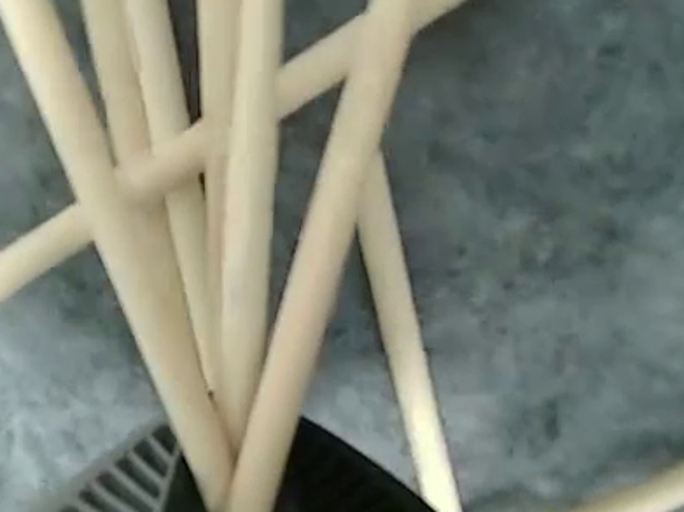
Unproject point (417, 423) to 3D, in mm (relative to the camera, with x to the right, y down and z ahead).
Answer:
(13, 30, 138)

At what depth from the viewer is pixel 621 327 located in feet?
0.450

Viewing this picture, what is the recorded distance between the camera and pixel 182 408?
0.361 ft

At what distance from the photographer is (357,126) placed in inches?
4.42

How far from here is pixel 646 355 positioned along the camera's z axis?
138 mm

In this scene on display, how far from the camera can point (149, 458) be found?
11.1 cm

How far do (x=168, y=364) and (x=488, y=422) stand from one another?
2.42 inches

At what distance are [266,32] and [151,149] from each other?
0.031 m

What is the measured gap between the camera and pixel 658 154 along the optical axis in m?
0.130

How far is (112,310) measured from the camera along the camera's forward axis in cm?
14.3

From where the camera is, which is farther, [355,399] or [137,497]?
[355,399]

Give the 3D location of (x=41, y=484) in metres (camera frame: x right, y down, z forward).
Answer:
(-0.060, 0.045, 0.152)

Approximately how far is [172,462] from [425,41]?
7.6 centimetres

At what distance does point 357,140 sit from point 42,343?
0.075 metres

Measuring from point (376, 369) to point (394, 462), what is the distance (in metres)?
0.018

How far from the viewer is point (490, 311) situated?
138 millimetres

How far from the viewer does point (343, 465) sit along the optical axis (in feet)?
0.372

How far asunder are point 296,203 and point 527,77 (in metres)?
0.043

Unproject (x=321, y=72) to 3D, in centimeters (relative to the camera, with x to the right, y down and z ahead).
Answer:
(-0.3, -2.9, 12.8)
